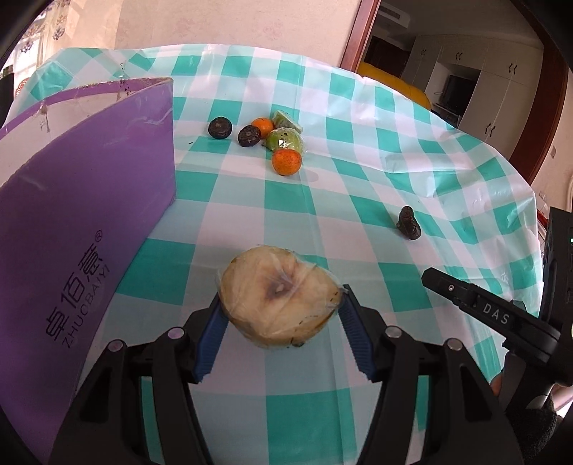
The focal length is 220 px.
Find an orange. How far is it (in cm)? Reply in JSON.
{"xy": [287, 160], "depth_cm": 25.9}
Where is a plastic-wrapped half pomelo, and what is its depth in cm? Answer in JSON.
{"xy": [283, 137], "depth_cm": 30.5}
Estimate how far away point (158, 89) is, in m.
0.107
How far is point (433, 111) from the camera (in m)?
2.251
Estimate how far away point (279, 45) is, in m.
0.585
